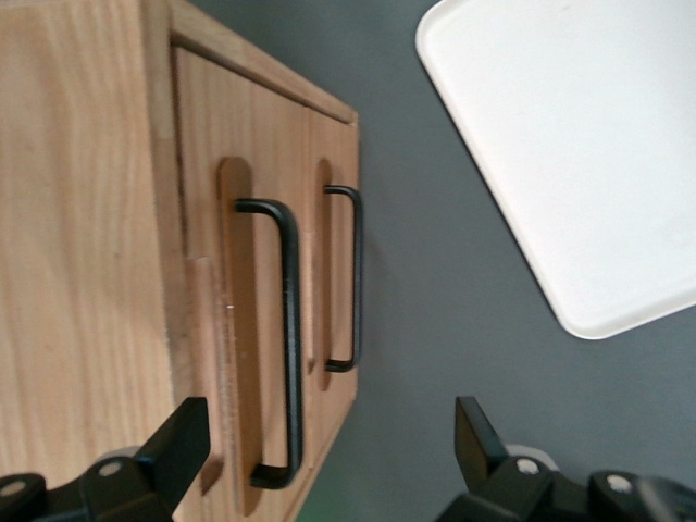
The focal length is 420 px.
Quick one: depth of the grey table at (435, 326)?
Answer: The depth is 49.4 cm.
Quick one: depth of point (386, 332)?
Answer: The depth is 51.1 cm.
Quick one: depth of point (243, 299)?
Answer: The depth is 23.0 cm.
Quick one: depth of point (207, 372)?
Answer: The depth is 21.0 cm.
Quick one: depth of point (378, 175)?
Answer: The depth is 47.5 cm.
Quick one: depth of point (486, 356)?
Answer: The depth is 48.5 cm.
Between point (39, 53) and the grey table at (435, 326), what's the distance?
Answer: Approximately 42.8 cm.
